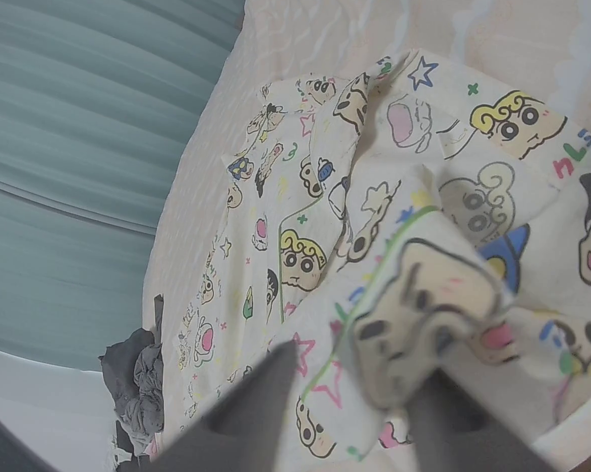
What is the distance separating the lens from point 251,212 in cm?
31.3

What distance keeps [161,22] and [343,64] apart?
1.510 meters

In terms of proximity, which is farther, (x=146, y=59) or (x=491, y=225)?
(x=146, y=59)

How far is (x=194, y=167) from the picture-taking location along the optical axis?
84.4cm

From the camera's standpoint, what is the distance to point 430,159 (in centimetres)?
13.2

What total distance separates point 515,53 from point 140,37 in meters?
1.684

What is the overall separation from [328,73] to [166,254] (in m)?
0.882

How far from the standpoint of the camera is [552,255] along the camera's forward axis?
0.069m

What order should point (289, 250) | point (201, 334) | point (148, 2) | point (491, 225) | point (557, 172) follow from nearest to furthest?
point (557, 172) → point (491, 225) → point (289, 250) → point (201, 334) → point (148, 2)

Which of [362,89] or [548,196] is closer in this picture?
[548,196]

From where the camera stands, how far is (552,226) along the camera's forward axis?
71mm

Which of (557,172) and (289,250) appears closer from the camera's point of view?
(557,172)

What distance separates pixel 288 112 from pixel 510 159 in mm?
241

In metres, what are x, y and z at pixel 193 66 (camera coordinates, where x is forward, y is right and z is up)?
(1.278, -0.616, 0.939)

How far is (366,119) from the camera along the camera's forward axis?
0.569 ft

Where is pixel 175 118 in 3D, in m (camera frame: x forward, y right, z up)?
(1.398, -0.725, 0.667)

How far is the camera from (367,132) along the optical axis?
0.581ft

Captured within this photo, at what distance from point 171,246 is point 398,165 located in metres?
0.883

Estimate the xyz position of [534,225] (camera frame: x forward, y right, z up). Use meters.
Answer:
(0.076, 0.092, 0.002)

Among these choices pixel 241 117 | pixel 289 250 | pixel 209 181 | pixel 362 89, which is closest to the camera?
pixel 362 89

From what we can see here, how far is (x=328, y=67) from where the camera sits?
25.2 cm

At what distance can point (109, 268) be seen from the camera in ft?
5.514

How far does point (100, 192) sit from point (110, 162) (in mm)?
206
